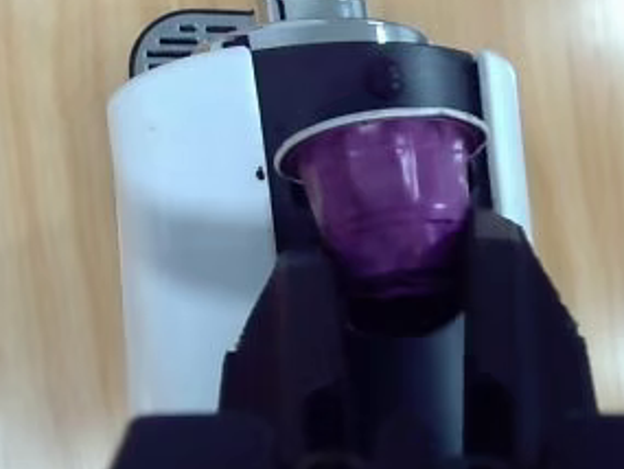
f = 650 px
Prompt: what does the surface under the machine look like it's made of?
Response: light wood

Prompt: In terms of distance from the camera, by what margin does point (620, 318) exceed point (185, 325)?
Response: ~26.9cm

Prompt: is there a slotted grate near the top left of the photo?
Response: yes, part of a slotted grate shows up there.

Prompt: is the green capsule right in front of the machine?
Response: there's a capsule in front of the machine, but it's purple, not green.

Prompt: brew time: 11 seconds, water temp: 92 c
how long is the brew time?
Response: the brew time is 11 seconds.

